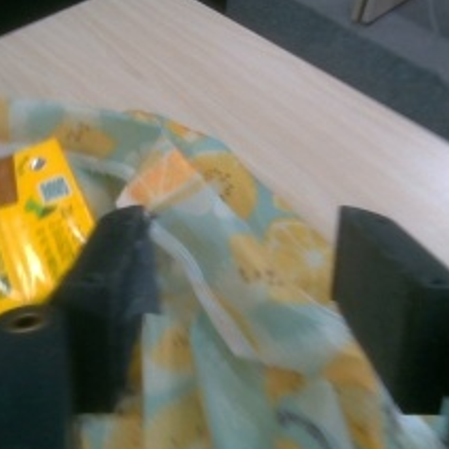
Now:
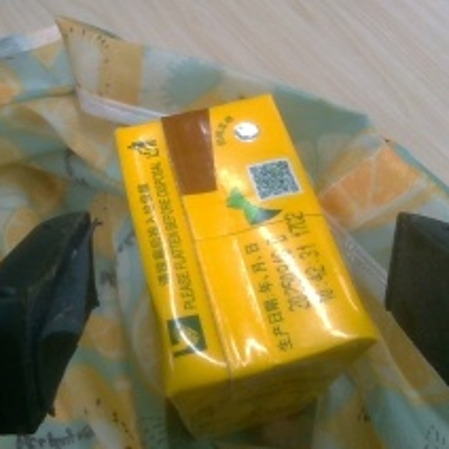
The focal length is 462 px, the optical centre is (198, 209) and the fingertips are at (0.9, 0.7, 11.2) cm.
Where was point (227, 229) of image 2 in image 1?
[23, 224]
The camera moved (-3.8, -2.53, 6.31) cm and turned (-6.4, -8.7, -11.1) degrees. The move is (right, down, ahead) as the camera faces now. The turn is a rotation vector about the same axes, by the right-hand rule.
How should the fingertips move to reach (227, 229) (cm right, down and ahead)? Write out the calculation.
Match in image 1: (23, 224)
Lens distortion: small
Corrected for the turn = (23, 224) rotated by (6.4, 8.7, 11.1) degrees = (103, 147)
Disparity in x = 103 - 227 = -124 px
Pixels from centre = 103 - 198 = -95 px
Depth = (focal length * move right - pixels from centre * move ahead) / disparity = (462 * (-3.8) - (-95) * 6.31) / (-124) = (-1755.6 - (-599.45)) / (-124) = -1156.15 / (-124) = 9.3 cm
Right of the camera = (x - centre x) * depth / focal length = (227 - 198) * 9.3 / 462 = 0.6 cm
Down from the camera = (y - centre y) * depth / focal length = (229 - 209) * 9.3 / 462 = 0.4 cm
From the fingertips = (right, down, depth) - fingertips = (0.6, 0.4, 9.3) - (0.9, 0.7, 11.2) = (-0.3, -0.3, -1.9) cm
Is that point where the fingertips would close? yes
